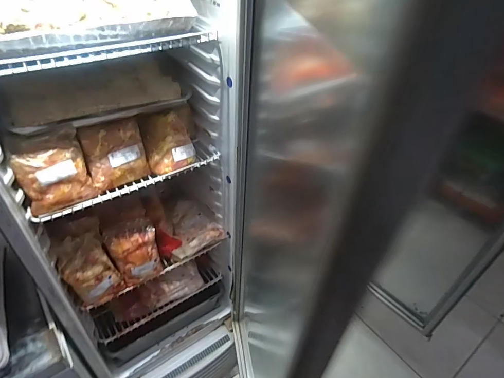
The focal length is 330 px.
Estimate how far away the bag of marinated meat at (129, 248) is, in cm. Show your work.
Edges: (123, 222), (145, 281)
Physical size ≈ 17.9 cm
Apparent size = sqrt((145 - 123)^2 + (281 - 222)^2) = 63 px
Depth = focal length * physical size / apparent size = 330 * 17.9 / 63 = 93.8 cm
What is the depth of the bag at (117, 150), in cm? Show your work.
Edges: (105, 122), (123, 184)
Physical size ≈ 14.8 cm
Apparent size = sqrt((123 - 105)^2 + (184 - 122)^2) = 65 px
Depth = focal length * physical size / apparent size = 330 * 14.8 / 65 = 75.1 cm
